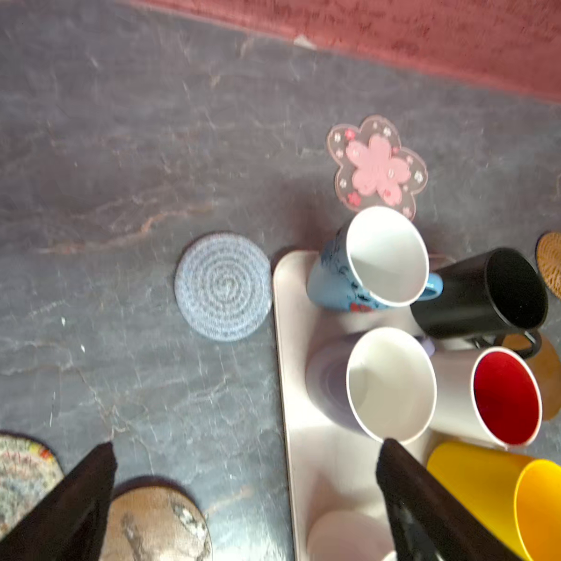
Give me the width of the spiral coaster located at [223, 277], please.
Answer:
~101 mm
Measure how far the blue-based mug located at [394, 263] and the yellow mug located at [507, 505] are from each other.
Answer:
~201 mm
